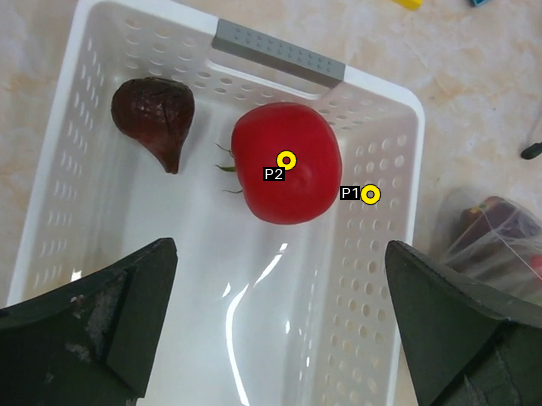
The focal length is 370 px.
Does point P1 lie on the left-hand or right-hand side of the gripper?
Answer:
right
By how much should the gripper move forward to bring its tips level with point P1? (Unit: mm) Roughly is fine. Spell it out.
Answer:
ninety-eight millimetres
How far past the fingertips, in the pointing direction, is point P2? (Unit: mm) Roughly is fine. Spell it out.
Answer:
seventy-six millimetres
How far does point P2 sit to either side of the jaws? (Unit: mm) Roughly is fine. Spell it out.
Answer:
right: five millimetres
